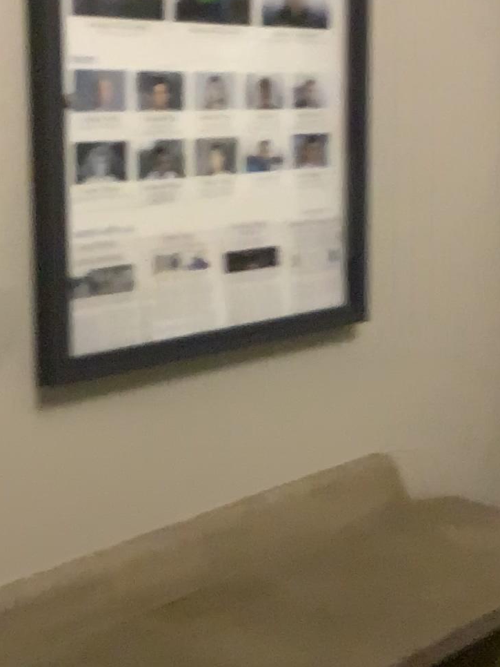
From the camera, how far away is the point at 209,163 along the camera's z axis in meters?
2.47

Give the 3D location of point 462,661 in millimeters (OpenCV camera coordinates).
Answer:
(521, 797, 2853)

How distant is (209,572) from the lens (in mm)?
2574

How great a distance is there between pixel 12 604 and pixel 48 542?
0.15 metres

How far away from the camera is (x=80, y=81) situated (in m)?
2.20

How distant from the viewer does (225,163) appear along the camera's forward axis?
251cm

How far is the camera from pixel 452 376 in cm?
325

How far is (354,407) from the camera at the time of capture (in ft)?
9.72

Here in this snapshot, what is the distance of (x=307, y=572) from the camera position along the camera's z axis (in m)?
2.64

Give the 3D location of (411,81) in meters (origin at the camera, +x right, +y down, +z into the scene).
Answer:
(0.43, -0.68, 2.95)

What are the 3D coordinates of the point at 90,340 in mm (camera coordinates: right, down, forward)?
(-331, 13, 2314)

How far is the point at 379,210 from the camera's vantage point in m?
2.92

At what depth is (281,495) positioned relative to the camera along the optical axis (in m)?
2.76

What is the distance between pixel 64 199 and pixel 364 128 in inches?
37.2
